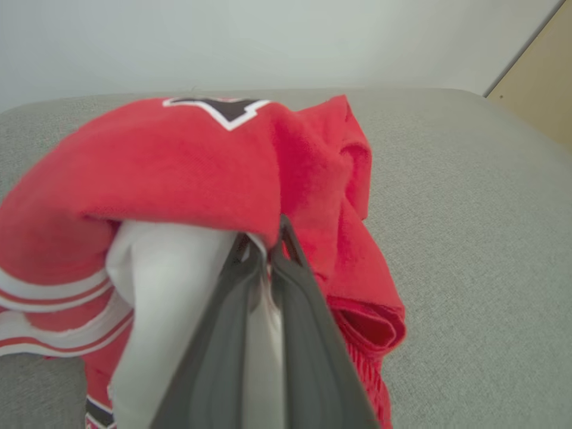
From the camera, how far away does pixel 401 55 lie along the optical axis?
34.10 inches

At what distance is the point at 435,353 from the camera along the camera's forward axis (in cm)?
22.5

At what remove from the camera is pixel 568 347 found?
27.1 cm

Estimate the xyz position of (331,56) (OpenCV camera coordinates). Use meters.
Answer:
(0.107, -0.378, 0.751)

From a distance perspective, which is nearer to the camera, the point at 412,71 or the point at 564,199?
the point at 564,199

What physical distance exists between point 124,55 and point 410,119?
0.498 metres

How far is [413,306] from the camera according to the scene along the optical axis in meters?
0.247

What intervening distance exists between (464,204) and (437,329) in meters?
0.181

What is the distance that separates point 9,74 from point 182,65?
0.292m

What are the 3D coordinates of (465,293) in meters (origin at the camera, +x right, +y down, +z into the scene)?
(0.159, 0.071, 0.274)

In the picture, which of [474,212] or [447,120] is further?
[447,120]

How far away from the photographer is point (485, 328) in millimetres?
256

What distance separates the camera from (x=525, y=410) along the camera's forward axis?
21.9 cm

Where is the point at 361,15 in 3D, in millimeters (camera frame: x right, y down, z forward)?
(168, -445, 709)

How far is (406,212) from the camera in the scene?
1.056 feet

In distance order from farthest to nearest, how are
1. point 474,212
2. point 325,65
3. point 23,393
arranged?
point 325,65 > point 474,212 > point 23,393

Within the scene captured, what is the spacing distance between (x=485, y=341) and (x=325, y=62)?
2.279ft

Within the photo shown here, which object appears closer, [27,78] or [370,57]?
[27,78]

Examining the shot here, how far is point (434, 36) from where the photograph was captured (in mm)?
864

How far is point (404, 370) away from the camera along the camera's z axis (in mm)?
209

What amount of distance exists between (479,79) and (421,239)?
91.5 cm

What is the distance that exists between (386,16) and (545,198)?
1.833 feet

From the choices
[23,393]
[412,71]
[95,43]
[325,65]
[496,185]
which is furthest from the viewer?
[412,71]
